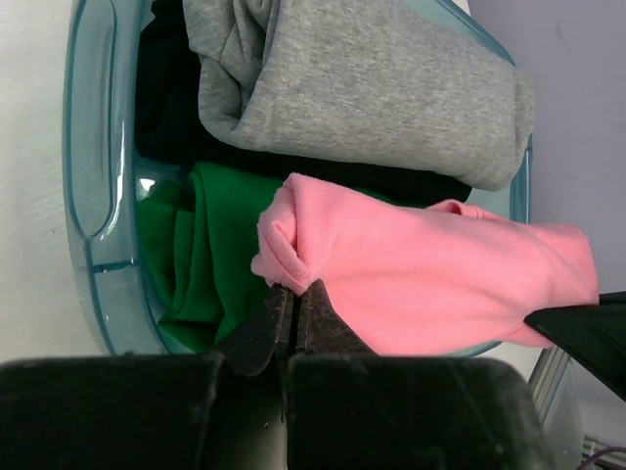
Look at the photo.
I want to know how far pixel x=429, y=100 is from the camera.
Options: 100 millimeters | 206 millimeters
206 millimeters
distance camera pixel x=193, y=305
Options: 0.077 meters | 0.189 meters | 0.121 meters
0.189 meters
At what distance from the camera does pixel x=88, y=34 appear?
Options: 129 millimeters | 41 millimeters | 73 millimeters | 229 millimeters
129 millimeters
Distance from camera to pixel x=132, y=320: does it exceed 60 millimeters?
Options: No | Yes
Yes
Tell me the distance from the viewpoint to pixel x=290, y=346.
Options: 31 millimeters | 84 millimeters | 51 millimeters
84 millimeters
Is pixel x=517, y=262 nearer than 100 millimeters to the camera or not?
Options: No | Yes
No
